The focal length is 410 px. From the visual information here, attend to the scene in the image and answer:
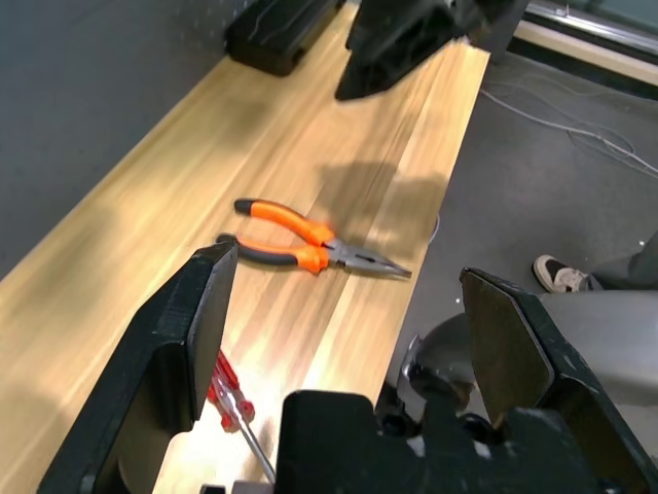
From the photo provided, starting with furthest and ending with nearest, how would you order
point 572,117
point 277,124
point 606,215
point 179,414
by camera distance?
point 572,117
point 606,215
point 277,124
point 179,414

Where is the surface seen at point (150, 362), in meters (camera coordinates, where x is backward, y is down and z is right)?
(-0.073, 0.021, -0.032)

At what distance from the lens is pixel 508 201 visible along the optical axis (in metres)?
1.223

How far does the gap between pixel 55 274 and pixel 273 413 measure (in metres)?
0.210

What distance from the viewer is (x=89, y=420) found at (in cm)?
6.3

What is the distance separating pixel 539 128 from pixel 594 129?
222mm

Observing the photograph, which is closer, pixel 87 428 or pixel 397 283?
pixel 87 428

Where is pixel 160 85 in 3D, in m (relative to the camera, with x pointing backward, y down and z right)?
(-0.372, -0.149, -0.153)

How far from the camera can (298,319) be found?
1.052ft

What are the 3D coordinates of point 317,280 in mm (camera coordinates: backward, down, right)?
(-341, 27, -9)

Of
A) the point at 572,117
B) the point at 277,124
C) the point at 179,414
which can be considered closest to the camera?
the point at 179,414

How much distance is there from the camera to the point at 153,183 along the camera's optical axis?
381mm

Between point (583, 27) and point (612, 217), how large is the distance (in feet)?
2.879

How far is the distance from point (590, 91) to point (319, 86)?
1.597m

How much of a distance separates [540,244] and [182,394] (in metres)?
1.235

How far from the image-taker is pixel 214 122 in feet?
1.398

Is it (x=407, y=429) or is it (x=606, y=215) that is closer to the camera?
(x=407, y=429)

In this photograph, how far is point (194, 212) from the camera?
368 mm

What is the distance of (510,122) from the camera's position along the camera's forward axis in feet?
4.754

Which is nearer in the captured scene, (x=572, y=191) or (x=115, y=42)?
(x=115, y=42)

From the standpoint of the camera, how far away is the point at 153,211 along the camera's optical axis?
1.198 feet

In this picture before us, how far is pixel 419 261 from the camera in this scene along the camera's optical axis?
361mm

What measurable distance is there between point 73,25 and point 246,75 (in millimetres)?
213
